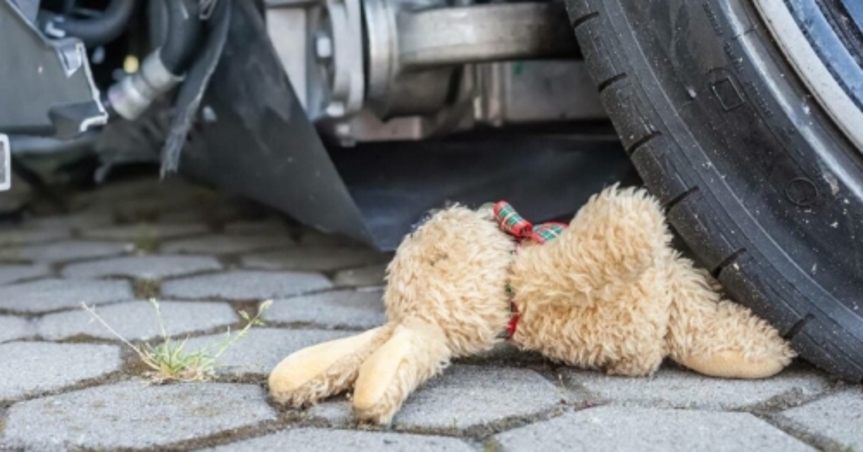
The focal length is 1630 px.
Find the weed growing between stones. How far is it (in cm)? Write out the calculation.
Location: (176, 351)
Endpoints: (94, 318), (263, 323)
Apparent span = √((263 - 94)² + (323 - 318)²) = 169 px
Actual span ≈ 11.9 cm
Depth = focal length × actual span / apparent span = 1630 × 11.9 / 169 = 114.8 cm
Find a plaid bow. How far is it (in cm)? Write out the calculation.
Location: (523, 225)
Endpoints: (494, 214), (558, 235)
Apparent span = √((558 - 494)² + (235 - 214)²) = 67 px
Actual span ≈ 4.7 cm
Depth = focal length × actual span / apparent span = 1630 × 4.7 / 67 = 114.3 cm
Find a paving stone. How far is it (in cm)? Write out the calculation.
Location: (696, 387)
Endpoints: (575, 387), (824, 387)
Apparent span = 824 - 575 = 249 px
Actual span ≈ 17.0 cm
Depth = focal length × actual span / apparent span = 1630 × 17.0 / 249 = 111.3 cm
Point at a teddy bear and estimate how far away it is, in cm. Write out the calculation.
Location: (534, 306)
Endpoints: (275, 368), (777, 332)
Apparent span = √((777 - 275)² + (368 - 332)²) = 503 px
Actual span ≈ 34.7 cm
Depth = focal length × actual span / apparent span = 1630 × 34.7 / 503 = 112.4 cm
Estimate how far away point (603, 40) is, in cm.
118.8
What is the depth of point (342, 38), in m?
1.35
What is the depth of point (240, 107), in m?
1.44
